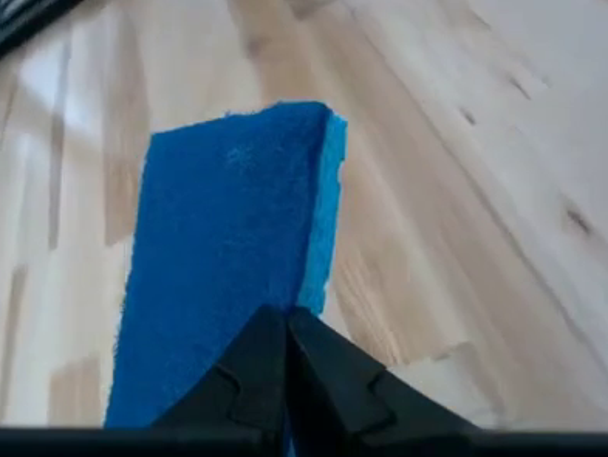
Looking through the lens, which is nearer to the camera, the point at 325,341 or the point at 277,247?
the point at 325,341

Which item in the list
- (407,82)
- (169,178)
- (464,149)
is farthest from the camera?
(407,82)

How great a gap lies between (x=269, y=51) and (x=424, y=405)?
0.337 m

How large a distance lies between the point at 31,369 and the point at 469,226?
0.858 ft

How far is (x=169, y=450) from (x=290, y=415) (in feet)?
0.195

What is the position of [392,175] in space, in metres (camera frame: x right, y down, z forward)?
(0.044, -0.027, 0.267)

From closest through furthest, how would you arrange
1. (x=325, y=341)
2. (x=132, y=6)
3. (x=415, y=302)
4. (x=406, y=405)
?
(x=406, y=405) → (x=325, y=341) → (x=415, y=302) → (x=132, y=6)

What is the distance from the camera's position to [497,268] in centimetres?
22.4

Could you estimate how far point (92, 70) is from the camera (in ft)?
1.547

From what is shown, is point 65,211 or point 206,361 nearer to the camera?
point 206,361

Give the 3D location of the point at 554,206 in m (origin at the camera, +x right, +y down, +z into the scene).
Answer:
(0.105, -0.009, 0.229)

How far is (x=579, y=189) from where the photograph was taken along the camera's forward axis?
0.229m

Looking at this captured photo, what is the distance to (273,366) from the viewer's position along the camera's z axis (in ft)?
0.248

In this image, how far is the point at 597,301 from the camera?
204 millimetres

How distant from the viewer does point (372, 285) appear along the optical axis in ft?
0.783

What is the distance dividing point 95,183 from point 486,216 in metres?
0.274

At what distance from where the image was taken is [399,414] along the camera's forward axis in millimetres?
63

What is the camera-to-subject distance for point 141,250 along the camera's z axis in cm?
13.2

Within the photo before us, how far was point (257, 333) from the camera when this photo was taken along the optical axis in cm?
8.9

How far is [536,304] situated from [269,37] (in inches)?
10.42

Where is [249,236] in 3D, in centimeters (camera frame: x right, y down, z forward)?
(-1.3, 0.2, 11.5)

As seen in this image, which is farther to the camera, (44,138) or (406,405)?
(44,138)

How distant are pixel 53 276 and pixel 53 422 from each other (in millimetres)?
104
